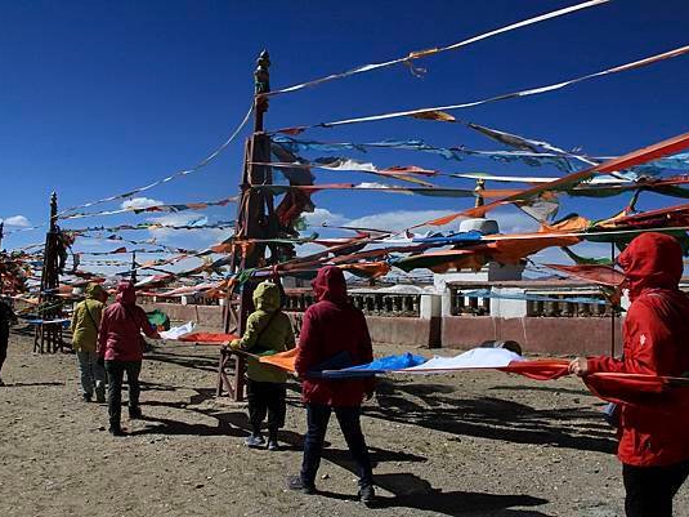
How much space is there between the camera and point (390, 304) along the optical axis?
18.6m

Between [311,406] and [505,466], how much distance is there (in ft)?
7.07

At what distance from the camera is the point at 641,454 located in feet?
10.0

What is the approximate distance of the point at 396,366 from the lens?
5116mm

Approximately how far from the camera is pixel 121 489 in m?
5.48

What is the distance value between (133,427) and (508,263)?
457 centimetres

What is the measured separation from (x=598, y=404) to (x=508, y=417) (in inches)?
63.5

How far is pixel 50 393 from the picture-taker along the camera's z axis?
10106 millimetres

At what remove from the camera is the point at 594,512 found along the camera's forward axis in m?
4.97

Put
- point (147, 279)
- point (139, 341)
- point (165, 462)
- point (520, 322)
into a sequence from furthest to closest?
point (520, 322)
point (147, 279)
point (139, 341)
point (165, 462)

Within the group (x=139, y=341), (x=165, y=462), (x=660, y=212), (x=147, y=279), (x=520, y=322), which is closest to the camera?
(x=660, y=212)

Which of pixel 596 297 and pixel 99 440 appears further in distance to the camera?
pixel 596 297

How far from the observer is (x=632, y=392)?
3090 mm

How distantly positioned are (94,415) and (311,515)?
451 cm

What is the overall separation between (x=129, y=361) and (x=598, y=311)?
944 cm

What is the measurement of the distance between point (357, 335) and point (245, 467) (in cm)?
179

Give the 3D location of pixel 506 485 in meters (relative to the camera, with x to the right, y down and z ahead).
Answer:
(1.35, 1.88, 5.66)

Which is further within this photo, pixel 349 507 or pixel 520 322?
pixel 520 322

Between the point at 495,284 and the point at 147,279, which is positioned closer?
the point at 147,279

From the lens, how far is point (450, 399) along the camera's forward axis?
978cm

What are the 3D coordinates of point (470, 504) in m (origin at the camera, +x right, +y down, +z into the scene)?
(0.96, 1.86, 5.17)

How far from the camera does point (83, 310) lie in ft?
30.9

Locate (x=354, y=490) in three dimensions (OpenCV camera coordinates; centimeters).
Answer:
(8, 186, 548)
